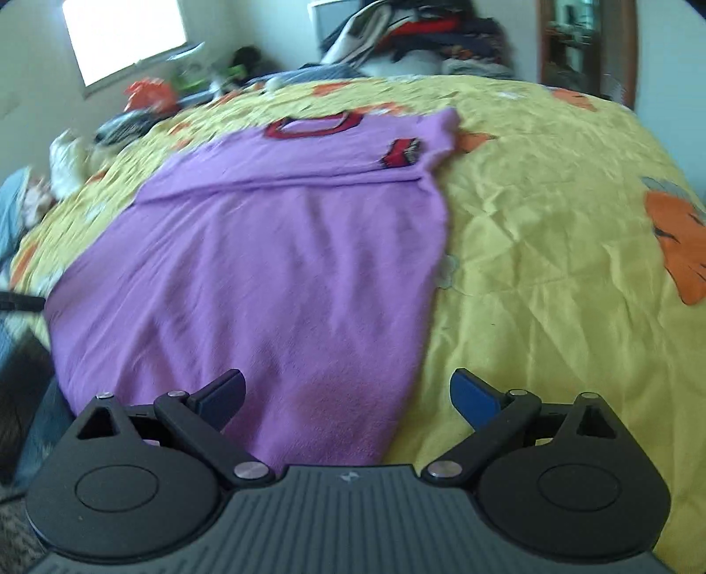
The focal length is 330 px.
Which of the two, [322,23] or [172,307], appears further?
[322,23]

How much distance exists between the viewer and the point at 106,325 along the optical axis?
23.7 centimetres

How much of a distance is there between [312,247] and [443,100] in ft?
1.437

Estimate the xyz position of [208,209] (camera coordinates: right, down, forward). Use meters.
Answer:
(-0.157, -0.097, 0.333)

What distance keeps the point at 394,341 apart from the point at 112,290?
0.935 feet

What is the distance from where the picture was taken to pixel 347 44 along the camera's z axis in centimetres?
156.8

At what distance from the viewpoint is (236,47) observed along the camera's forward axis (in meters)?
2.393

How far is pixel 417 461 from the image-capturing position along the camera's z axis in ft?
0.444

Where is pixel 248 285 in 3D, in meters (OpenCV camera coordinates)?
(-0.075, -0.008, 0.234)

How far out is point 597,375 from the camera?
0.138 m

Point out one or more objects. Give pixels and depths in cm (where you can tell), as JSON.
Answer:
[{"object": "window", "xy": [123, 35]}, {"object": "bedspread", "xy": [551, 264], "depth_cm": 19.6}, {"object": "shirt", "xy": [264, 287], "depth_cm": 22.9}]

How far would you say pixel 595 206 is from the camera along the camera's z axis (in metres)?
0.230

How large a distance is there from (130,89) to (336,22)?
1.686m

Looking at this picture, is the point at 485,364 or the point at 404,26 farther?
the point at 404,26

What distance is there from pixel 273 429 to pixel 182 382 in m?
0.073

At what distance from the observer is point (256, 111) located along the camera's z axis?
66.6cm

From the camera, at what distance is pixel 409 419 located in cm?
15.0

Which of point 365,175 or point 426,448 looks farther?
point 365,175
